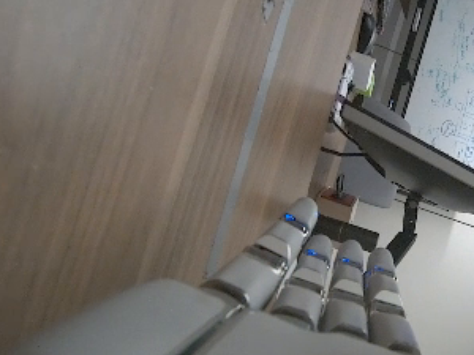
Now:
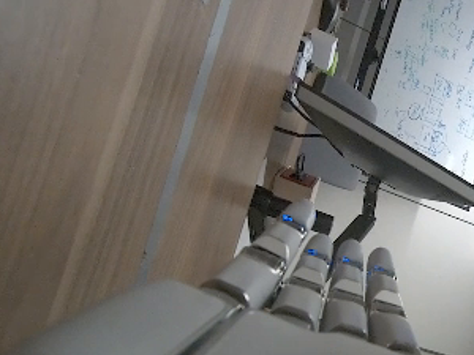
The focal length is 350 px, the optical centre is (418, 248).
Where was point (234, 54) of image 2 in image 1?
[289, 71]
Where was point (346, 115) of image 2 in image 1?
[384, 127]
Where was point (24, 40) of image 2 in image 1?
[103, 49]
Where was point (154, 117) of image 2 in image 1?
[218, 133]
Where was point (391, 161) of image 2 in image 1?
[429, 172]
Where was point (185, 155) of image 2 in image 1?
[244, 173]
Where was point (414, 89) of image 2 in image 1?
[447, 106]
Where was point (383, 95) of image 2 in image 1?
[416, 113]
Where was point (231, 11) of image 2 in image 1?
[288, 28]
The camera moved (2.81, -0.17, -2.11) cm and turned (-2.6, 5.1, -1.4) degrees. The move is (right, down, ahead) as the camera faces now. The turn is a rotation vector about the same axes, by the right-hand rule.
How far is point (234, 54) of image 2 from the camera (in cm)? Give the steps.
In image 1: (289, 71)
Lens distortion: small, but non-square pixels can throw off triangulation
Depth by eye ≈ 32.4 cm
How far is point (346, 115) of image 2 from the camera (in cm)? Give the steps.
In image 1: (384, 127)
Lens distortion: small, but non-square pixels can throw off triangulation
Depth by eye ≈ 57.0 cm
